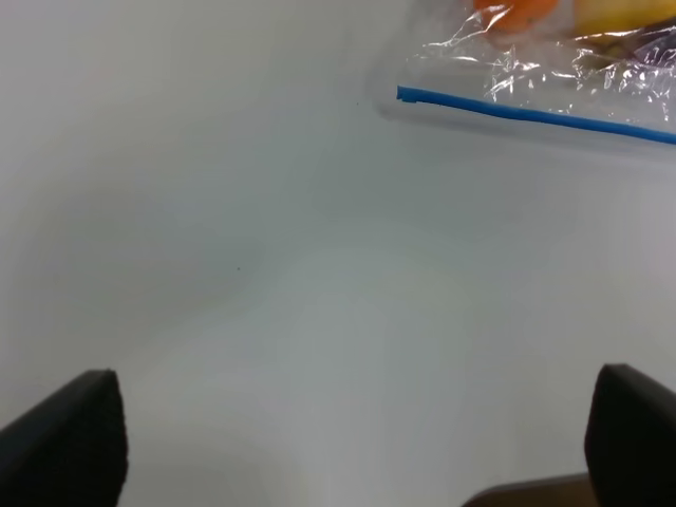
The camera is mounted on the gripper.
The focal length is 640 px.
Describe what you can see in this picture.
A mostly bare, pale grey surface fills the view, with a clear bag edged by a blue strip at the top right. Orange and yellow things are partly visible inside the bag. Two dark gripper fingers show at the bottom corners, and part of a brown object with a rounded edge is at the bottom right.
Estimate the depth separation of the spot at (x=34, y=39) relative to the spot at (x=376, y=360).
About 12.2 cm
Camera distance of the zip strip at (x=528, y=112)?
About 46.7 cm
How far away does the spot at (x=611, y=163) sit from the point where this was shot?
About 45.8 cm
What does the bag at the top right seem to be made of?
It seems to be made of thin, clear plastic.
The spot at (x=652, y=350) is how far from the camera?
About 38.9 cm
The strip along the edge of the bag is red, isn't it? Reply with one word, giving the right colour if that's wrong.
Blue
